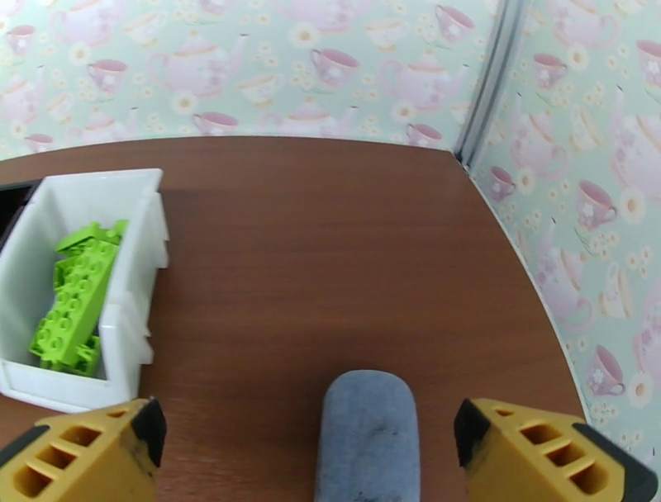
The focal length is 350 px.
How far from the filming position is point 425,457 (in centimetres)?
19.6

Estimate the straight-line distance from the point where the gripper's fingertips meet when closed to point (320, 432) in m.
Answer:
0.132

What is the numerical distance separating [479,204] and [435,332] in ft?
0.709

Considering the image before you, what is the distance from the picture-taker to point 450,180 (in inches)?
16.99

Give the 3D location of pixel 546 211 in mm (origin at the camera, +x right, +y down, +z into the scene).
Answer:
(300, -57, 377)

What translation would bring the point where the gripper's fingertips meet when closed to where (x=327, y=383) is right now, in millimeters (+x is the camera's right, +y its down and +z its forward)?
(4, 40, 140)

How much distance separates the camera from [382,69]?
0.426 m

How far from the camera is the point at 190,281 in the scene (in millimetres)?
273

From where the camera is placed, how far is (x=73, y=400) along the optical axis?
6.06 inches

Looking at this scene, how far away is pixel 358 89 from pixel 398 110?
72mm

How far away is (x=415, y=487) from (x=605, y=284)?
1.047ft

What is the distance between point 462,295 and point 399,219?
0.353 feet

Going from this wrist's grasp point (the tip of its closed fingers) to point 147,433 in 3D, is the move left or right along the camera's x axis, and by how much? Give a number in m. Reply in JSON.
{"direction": "left", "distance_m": 0.053}

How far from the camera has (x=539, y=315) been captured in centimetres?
29.2

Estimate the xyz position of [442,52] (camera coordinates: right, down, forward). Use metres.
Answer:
(0.178, -0.292, 0.409)

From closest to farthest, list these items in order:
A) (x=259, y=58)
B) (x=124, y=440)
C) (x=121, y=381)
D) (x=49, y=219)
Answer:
(x=124, y=440) < (x=121, y=381) < (x=49, y=219) < (x=259, y=58)

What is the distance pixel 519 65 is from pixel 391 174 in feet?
0.896

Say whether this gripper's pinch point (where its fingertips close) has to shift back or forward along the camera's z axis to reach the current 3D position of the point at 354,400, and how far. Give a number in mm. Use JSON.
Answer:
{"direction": "forward", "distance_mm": 99}

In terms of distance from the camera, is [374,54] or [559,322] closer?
[559,322]

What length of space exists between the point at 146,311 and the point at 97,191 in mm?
108

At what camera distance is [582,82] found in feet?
0.893

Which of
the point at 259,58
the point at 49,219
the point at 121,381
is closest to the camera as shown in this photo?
the point at 121,381

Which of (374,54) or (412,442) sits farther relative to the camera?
(374,54)

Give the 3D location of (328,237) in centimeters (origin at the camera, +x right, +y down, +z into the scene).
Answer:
(0.9, -1.7, 32.8)

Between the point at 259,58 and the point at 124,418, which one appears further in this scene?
the point at 259,58

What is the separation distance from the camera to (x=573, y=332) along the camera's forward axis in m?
0.325

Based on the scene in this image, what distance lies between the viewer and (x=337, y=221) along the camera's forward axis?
344 millimetres
